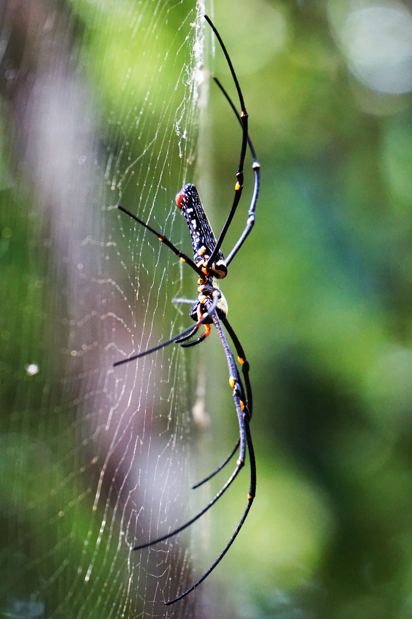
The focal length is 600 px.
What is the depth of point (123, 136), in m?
0.220
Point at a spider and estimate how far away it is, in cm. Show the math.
Location: (213, 314)
Opposite edges: (195, 587), (209, 19)
Apparent size = √((209 − 195)² + (587 − 19)²) = 568 px
Physical size ≈ 15.8 cm
Depth = focal length × physical size / apparent size = 600 × 15.8 / 568 = 16.7 cm
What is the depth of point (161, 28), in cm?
21.3
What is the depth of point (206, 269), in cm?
16.7
